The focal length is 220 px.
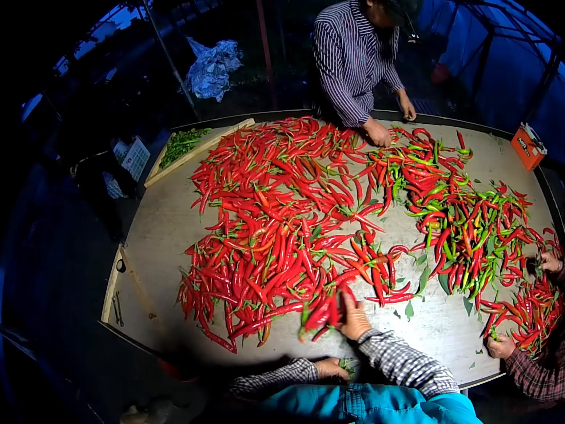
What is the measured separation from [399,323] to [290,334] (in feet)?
1.068

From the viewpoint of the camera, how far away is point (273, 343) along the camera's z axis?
1.894 feet

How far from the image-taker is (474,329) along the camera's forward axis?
0.433 metres

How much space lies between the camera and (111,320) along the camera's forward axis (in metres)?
0.700

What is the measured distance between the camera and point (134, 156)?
196.7 cm

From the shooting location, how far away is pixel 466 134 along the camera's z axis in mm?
796

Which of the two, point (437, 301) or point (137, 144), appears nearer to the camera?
point (437, 301)

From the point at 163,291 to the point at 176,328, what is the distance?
6.11 inches

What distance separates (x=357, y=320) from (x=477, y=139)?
1077mm

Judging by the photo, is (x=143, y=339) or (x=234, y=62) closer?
(x=143, y=339)

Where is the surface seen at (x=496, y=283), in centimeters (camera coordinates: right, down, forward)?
(73.2, 24.3, 47.2)

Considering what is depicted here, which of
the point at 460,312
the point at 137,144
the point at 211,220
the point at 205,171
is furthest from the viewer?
the point at 137,144

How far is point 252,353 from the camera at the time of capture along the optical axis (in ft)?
1.876

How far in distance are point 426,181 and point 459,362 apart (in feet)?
2.147

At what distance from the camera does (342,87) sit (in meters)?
0.709

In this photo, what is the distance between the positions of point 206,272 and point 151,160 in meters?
2.070

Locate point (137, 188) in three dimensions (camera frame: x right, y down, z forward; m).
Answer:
(-1.488, -0.250, 1.932)

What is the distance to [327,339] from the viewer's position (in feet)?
1.809

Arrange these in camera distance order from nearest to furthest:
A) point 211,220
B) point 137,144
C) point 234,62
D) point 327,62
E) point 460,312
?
1. point 460,312
2. point 327,62
3. point 211,220
4. point 137,144
5. point 234,62

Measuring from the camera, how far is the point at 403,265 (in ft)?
2.036

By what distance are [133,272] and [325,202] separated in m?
0.843

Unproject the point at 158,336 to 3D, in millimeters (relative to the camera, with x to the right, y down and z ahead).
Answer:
(-466, 448, 633)

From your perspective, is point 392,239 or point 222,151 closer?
point 392,239
